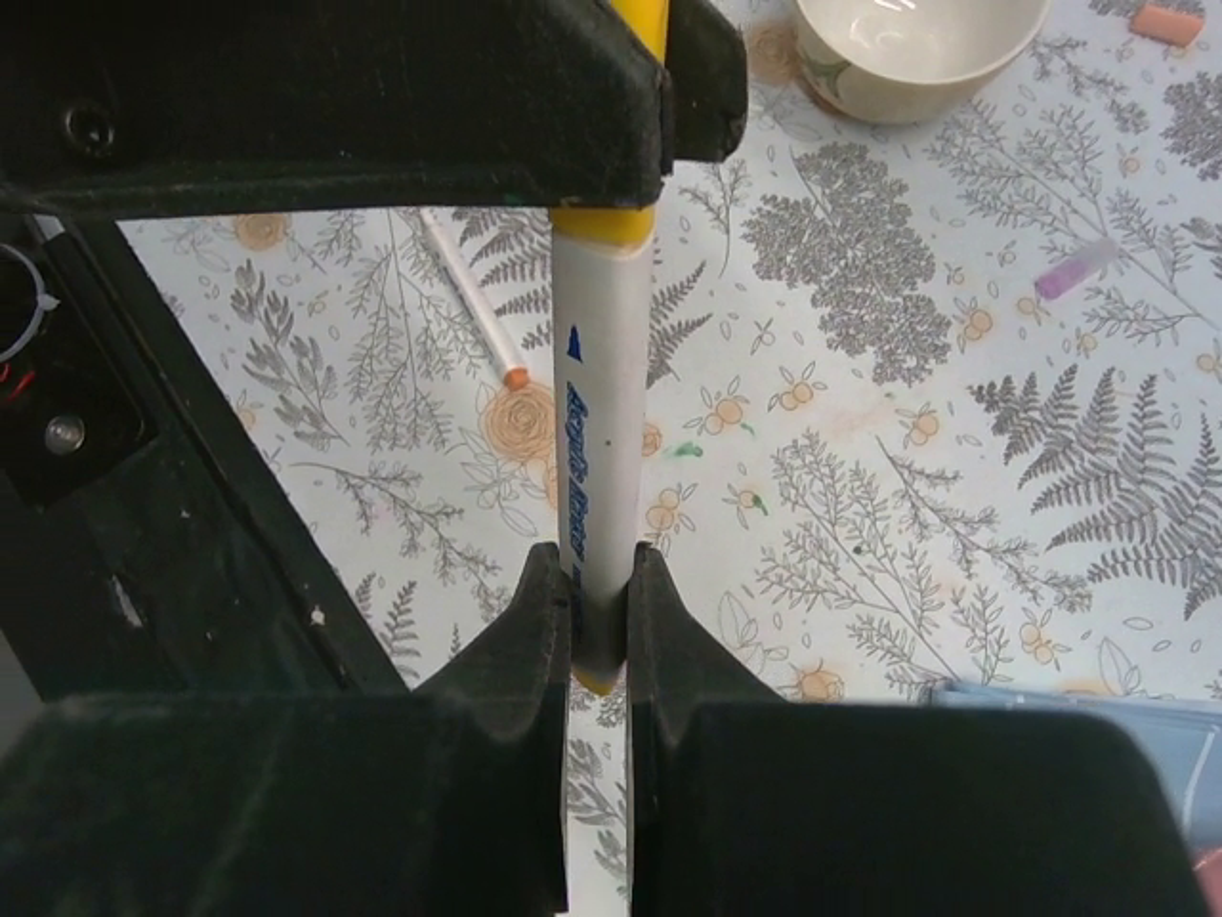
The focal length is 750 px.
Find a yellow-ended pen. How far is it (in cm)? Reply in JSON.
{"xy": [600, 247], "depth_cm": 8.9}
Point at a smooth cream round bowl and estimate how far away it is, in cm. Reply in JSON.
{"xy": [951, 52], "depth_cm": 36.3}
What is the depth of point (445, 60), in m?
0.074
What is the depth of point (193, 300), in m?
0.379
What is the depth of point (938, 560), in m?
0.345
